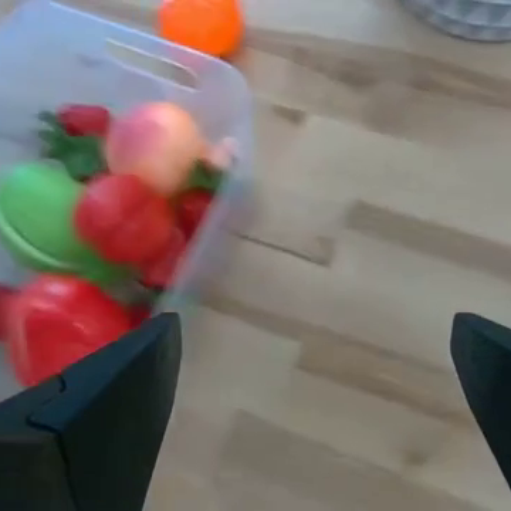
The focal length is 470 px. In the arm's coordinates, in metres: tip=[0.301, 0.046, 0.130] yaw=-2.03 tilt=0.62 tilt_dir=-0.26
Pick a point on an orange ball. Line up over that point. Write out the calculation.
Orange ball: pixel (200, 23)
Going straight down, the gripper lands at: (343, 352)
Offset right in the picture ≈ -0.077 m
Offset up in the picture ≈ 0.188 m
Picture right, in the arm's axes = (cos(yaw), sin(yaw)) = (cos(-2.03), sin(-2.03)) = (-0.443, -0.896)
Picture up, in the arm's axes = (-sin(yaw), cos(yaw)) = (0.896, -0.443)
Move = offset right × picture right + offset up × picture up = -0.077 × (-0.443, -0.896) + 0.188 × (0.896, -0.443) = (0.203, -0.014) m
Goal = tip + move = (0.301, 0.046) + (0.203, -0.014) = (0.504, 0.032) m
Distance to move = √(0.203² + (-0.014)²) = 0.203 m
Lined up before moving (within 0.02 m)? 0.203 ≥ 0.02, so no
